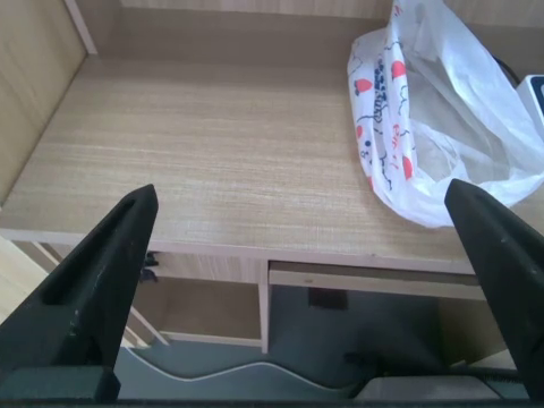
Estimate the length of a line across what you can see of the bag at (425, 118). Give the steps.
Physical size ≈ 21.9 cm
Edges: (360, 157), (503, 73)
Apparent size = √((503 − 360)² + (157 − 73)²) = 166 px
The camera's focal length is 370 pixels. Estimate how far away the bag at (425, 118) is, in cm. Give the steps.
Depth = focal length × physical size / apparent size = 370 × 21.9 / 166 = 48.8 cm
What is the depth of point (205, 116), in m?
0.529
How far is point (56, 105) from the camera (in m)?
0.537
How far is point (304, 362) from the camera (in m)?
1.021
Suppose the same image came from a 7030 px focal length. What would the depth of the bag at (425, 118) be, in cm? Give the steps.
Depth = focal length × physical size / apparent size = 7030 × 21.9 / 166 = 927.5 cm
